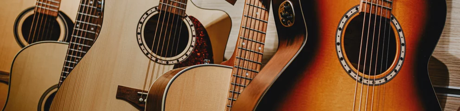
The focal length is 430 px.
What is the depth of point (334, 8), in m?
0.735
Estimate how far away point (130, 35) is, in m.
0.849
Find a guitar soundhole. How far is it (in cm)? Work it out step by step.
Position in the image: (370, 44)
Edge pixels: (362, 13), (377, 74)
Span in pixels = sqrt((377 - 362)^2 + (74 - 13)^2) = 63 px
Physical span ≈ 11.0 cm
Distance from the camera = focal length * physical span / span in pixels = 430 * 11.0 / 63 = 75.1 cm
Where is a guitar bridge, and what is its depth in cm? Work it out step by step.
Position in the image: (132, 96)
Edge pixels: (116, 89), (145, 101)
Span in pixels = sqrt((145 - 116)^2 + (101 - 89)^2) = 31 px
Physical span ≈ 6.0 cm
Distance from the camera = focal length * physical span / span in pixels = 430 * 6.0 / 31 = 83.2 cm
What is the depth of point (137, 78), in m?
0.842
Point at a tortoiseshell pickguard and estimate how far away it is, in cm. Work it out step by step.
Position in the image: (199, 47)
Edge pixels: (194, 64), (202, 24)
Span in pixels = sqrt((202 - 194)^2 + (64 - 24)^2) = 41 px
Physical span ≈ 8.7 cm
Distance from the camera = focal length * physical span / span in pixels = 430 * 8.7 / 41 = 91.2 cm
